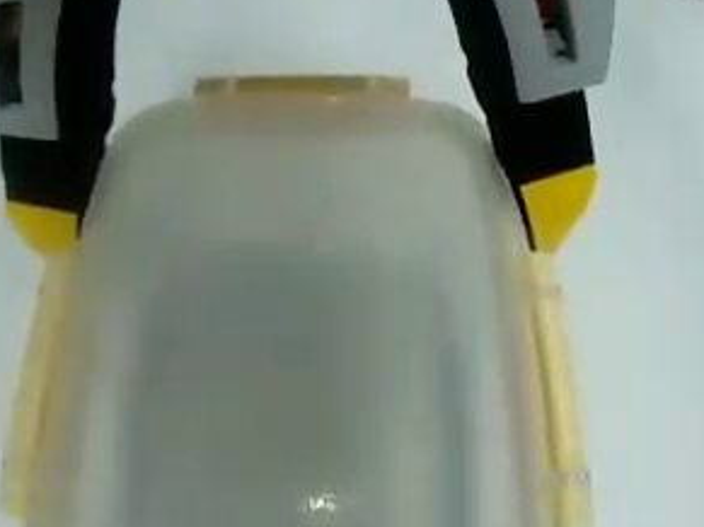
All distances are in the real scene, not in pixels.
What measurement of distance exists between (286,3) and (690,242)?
0.270 metres

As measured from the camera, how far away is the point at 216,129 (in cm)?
14.5

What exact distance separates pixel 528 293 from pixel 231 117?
0.097 meters

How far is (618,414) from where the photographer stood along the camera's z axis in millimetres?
171

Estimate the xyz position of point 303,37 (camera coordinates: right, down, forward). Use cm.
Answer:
(-2.4, -13.2, 27.7)

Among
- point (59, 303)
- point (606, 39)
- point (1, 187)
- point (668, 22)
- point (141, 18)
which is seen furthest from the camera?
point (668, 22)

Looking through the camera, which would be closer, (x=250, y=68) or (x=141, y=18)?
(x=250, y=68)

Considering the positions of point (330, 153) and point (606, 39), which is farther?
point (330, 153)

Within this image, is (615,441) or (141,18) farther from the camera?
(141,18)

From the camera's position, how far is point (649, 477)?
0.519ft

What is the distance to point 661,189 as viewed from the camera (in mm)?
239

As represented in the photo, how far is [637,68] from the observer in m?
0.304

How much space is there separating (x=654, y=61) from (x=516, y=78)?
32.3 centimetres

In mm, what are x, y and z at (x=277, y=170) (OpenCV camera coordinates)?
(-21, -27, 144)

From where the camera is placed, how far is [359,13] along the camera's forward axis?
0.296 meters

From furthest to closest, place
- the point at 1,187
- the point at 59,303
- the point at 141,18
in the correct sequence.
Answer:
the point at 141,18, the point at 1,187, the point at 59,303

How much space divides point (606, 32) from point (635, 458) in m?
0.151

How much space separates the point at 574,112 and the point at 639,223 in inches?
6.17

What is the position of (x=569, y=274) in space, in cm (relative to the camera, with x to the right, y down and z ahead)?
(9.1, 0.2, 20.2)

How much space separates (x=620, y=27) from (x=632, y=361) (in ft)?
0.964

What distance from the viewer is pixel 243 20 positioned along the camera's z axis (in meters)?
0.286

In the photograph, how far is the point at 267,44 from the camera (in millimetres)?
271

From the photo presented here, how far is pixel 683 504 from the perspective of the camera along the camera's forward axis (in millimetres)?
153
